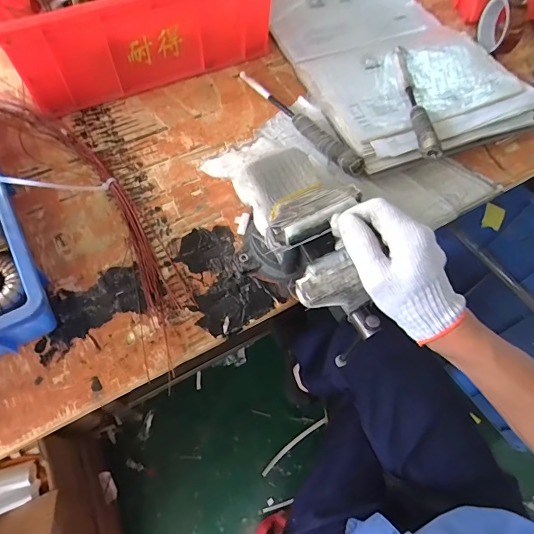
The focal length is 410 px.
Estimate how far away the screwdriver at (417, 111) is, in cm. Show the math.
Edges: (397, 47), (433, 158)
Real size across the line of sight ≈ 17.6 cm
Apparent size = √((433 − 397)² + (158 − 47)²) = 117 px
Depth = focal length × real size ÷ apparent size = 410 × 17.6 ÷ 117 = 61.7 cm
